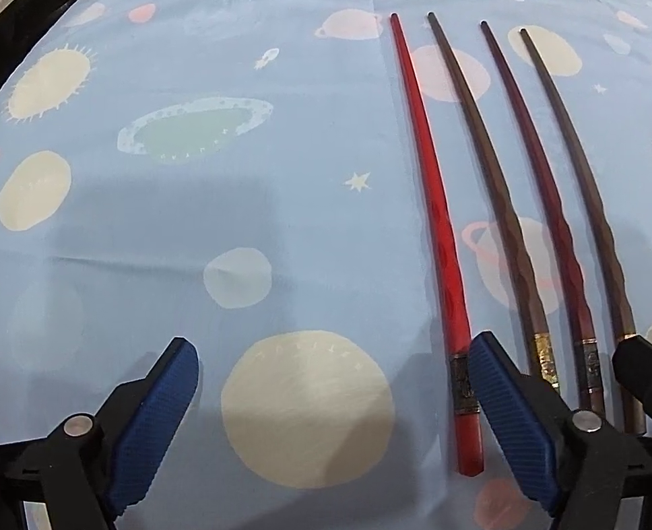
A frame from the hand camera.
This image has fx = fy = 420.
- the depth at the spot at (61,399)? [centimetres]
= 12.2
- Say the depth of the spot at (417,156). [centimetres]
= 16.7
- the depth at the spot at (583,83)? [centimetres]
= 19.4
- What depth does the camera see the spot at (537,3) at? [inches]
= 9.2
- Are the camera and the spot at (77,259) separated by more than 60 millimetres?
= Yes
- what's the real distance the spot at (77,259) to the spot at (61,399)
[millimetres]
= 57
